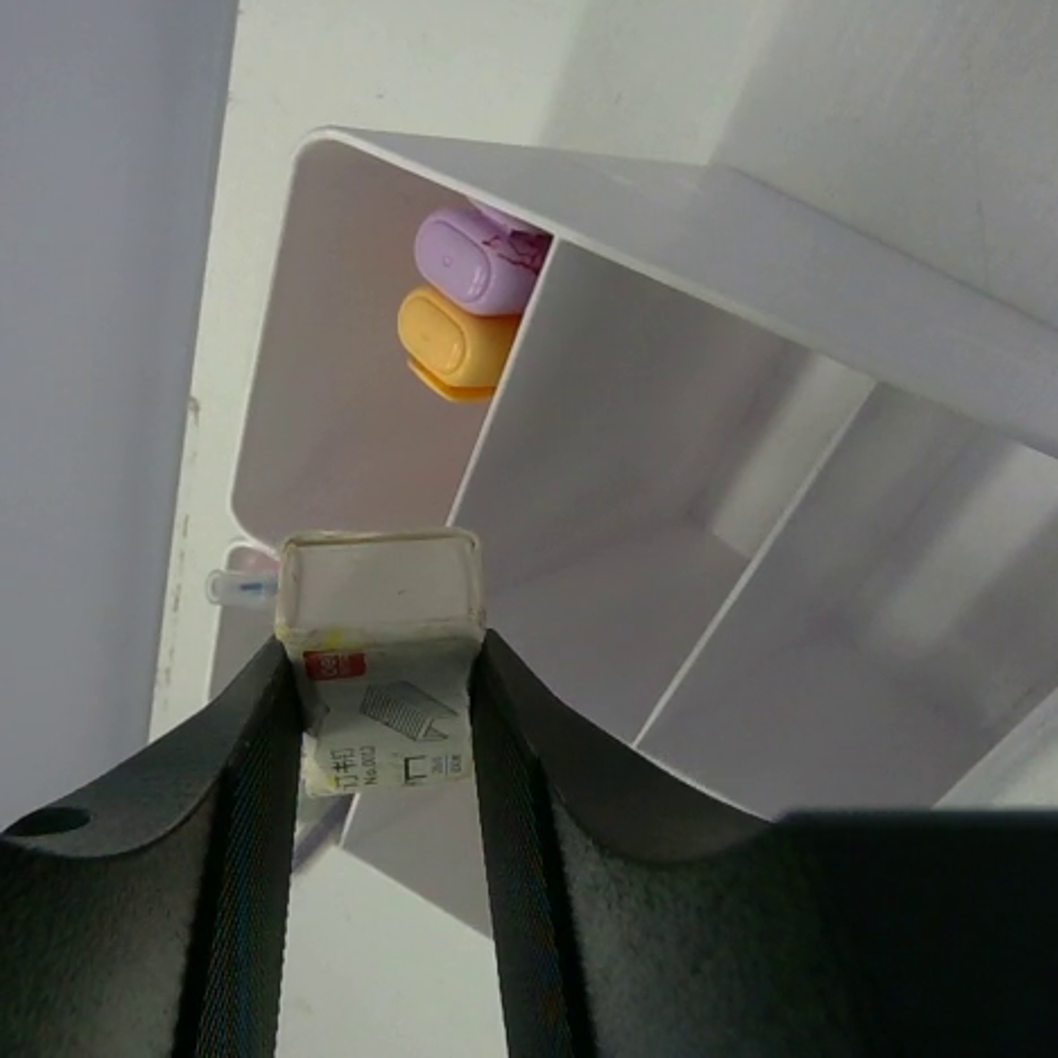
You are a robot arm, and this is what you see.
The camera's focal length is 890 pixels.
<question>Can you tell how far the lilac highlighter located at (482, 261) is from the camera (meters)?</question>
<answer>Looks like 0.154 meters.</answer>
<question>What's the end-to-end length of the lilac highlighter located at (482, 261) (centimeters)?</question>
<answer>2.3 centimeters, roughly.</answer>
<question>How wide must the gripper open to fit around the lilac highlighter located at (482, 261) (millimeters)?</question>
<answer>15 millimeters, roughly.</answer>
